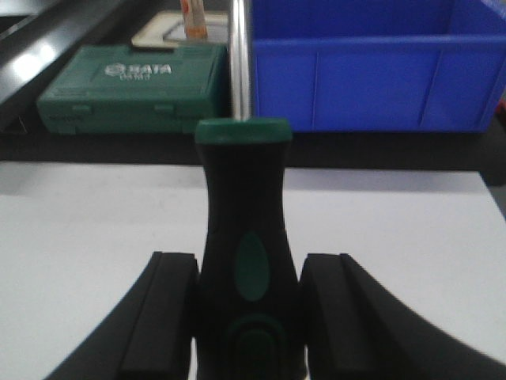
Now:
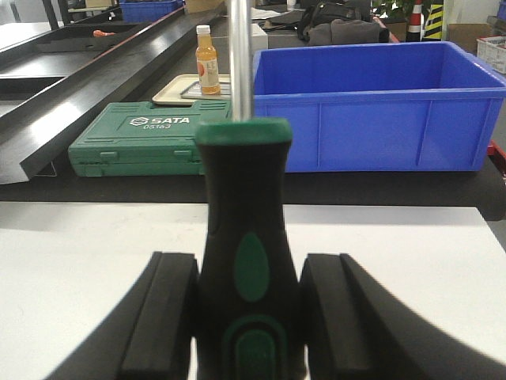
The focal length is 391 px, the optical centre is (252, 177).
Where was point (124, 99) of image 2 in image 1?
[98, 42]
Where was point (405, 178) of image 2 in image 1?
[406, 138]
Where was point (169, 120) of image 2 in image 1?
[149, 70]
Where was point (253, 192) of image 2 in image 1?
moved
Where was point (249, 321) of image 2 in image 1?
moved
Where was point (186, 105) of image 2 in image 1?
[168, 50]
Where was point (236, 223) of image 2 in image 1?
moved
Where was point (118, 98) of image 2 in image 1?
[92, 41]
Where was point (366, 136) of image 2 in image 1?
[366, 93]
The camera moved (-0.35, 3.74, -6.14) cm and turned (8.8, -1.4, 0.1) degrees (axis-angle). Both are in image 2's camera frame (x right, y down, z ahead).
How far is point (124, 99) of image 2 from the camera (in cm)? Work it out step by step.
In image 1: (98, 42)
Lens distortion: small
Corrected for the turn = (98, 42) rotated by (-8.8, 1.4, -0.1) degrees = (115, 107)
Disparity in x = 115 - 124 = -9 px, too small to triangulate
Depth: about 115.4 cm
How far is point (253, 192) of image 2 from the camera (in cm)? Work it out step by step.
In image 1: it moved, so can't triangulate
Depth: about 9.7 cm
